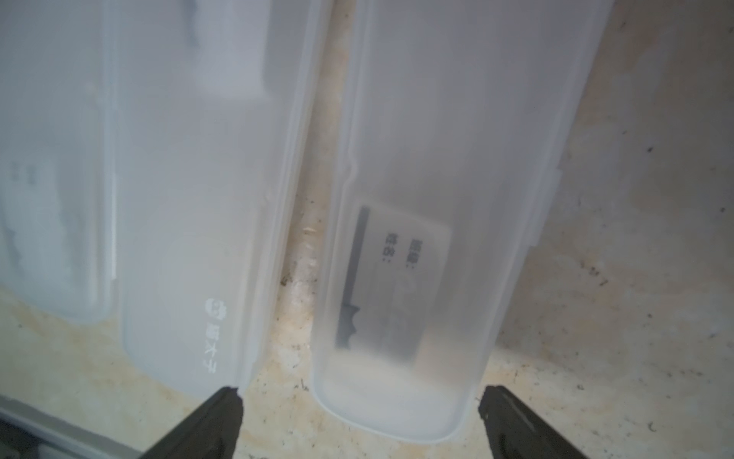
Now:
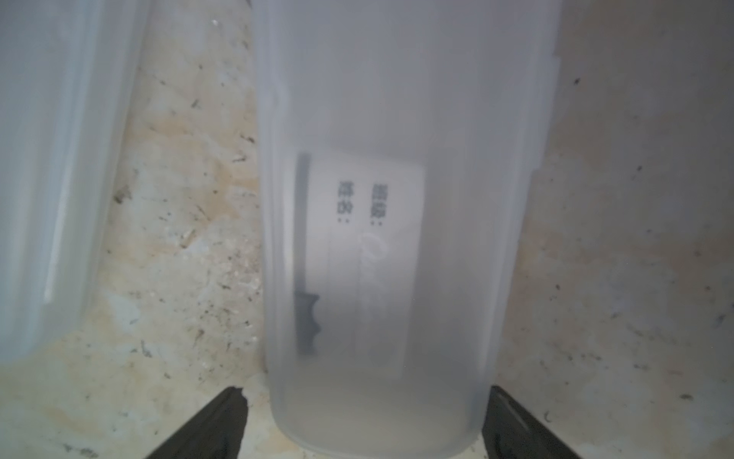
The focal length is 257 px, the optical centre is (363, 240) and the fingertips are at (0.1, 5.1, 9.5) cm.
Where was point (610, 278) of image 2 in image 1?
[695, 307]
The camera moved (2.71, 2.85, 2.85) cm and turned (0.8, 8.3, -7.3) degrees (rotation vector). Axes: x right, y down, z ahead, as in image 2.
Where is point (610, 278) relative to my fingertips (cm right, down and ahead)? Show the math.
Same point in image 1: (695, 307)
Lens distortion: small
Corrected for the turn = (695, 307) rotated by (-0.8, -8.3, 7.3) degrees = (603, 334)
Disparity in y = 334 − 278 = 56 px
Pixels from centre = 334 − 240 = 94 px
Depth = (focal length × move down − pixels from centre × move ahead) / disparity = (257 × 2.85 − 94 × 2.85) / 56 = (732.45 − 267.9) / 56 = 464.55 / 56 = 8.3 cm
Right of the camera = (x − centre x) × depth / focal length = (610 − 363) × 8.3 / 257 = 8.0 cm
Down from the camera = (y − centre y) × depth / focal length = (278 − 240) × 8.3 / 257 = 1.2 cm
Offset = (right, down, depth) − fingertips = (8.0, 1.2, 8.3) − (0.1, 5.1, 9.5) = (7.9, -3.9, -1.2) cm
Is that point where the fingertips would close? no
